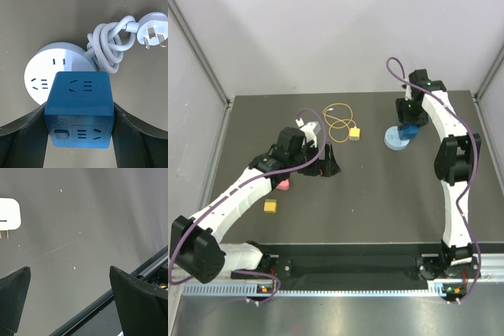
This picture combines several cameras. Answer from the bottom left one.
> Along the line the hand is pointing, how far ahead of the fingertips does the white adapter located at (0, 213) lie?
13.0 centimetres
> gripper has to go left to reach the white adapter located at (0, 213)?
Yes
